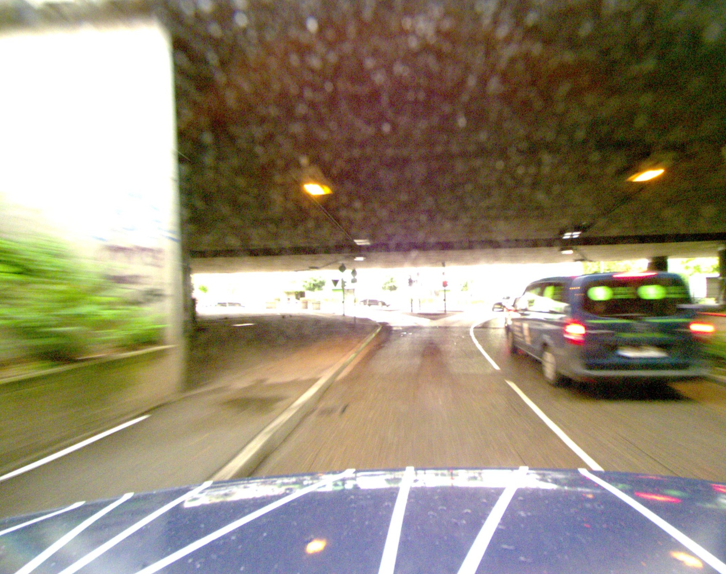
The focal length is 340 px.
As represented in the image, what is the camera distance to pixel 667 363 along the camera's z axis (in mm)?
3901

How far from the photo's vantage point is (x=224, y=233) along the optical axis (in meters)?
14.7

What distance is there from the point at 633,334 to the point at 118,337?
7.03 metres

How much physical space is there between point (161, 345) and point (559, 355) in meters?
5.64

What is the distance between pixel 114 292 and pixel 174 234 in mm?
1114

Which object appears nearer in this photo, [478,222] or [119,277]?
[119,277]

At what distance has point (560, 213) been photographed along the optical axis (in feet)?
35.7

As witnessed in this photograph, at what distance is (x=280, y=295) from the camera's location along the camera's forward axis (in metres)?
57.3

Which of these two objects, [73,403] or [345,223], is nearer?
[73,403]

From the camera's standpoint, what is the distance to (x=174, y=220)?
18.1ft

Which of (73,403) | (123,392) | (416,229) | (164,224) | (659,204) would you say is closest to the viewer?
(73,403)

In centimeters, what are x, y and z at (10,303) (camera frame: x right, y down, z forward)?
(-412, 21, 468)

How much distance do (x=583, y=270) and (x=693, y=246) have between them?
55.0 metres

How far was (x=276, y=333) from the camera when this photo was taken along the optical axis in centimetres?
1535

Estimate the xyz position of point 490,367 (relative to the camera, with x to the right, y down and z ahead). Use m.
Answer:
(2.96, 1.83, 7.32)

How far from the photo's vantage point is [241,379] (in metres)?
6.99

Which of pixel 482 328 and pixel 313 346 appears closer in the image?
pixel 313 346

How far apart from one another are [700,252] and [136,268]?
33967mm

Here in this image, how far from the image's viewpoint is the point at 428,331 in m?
15.1

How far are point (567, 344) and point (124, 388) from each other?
5.66m

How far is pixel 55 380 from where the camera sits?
387 cm

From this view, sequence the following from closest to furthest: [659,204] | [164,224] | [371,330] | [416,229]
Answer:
[164,224] → [659,204] → [416,229] → [371,330]

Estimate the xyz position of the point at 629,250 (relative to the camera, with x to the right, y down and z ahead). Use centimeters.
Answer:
(1850, -258, 2096)
